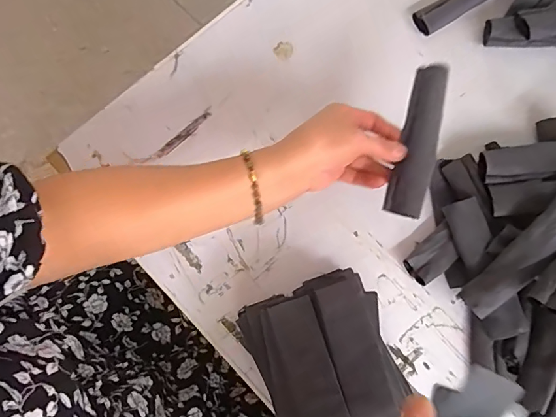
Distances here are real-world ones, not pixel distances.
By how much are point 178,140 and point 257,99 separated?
0.108 m

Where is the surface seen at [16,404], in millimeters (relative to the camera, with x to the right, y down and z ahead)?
(-150, 113, 241)

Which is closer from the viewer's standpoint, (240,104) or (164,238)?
(164,238)

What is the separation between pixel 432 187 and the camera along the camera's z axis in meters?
0.513

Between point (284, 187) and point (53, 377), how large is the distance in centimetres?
23.4

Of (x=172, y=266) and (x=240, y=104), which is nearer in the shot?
(x=172, y=266)

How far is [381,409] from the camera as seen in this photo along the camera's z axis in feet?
1.267

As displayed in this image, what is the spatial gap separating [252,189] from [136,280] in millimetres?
288

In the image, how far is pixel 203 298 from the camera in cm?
47.5

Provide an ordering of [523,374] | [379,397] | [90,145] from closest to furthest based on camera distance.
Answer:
[379,397], [523,374], [90,145]

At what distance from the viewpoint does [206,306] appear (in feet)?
1.554

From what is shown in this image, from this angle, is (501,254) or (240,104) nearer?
(501,254)

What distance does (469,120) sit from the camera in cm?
53.7

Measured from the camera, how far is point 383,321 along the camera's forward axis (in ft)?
1.562

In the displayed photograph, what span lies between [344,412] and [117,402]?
0.211 metres

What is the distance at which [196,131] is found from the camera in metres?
0.530

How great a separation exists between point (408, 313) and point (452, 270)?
2.70 inches

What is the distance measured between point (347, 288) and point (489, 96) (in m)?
0.312

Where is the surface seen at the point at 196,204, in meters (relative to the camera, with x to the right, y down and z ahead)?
(-0.070, -0.002, 0.380)

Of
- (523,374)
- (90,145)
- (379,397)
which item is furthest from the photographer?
(90,145)

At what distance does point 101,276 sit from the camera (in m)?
0.576

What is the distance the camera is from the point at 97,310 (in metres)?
0.550

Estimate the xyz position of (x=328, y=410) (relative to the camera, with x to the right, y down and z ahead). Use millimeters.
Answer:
(47, 191, 398)
